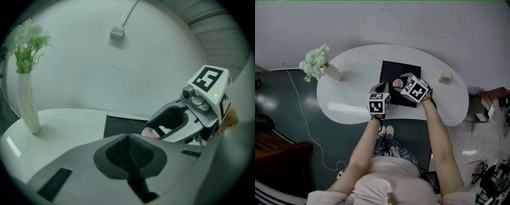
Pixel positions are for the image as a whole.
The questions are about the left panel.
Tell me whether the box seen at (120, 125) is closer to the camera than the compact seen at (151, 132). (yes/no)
No.
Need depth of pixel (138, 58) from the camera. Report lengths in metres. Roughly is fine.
~0.39 m.
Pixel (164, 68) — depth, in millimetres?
~461 mm.
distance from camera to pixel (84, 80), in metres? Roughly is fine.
~0.36 m.
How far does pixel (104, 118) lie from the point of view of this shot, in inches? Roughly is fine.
~14 in.
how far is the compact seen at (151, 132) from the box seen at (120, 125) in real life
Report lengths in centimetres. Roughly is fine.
~13 cm.
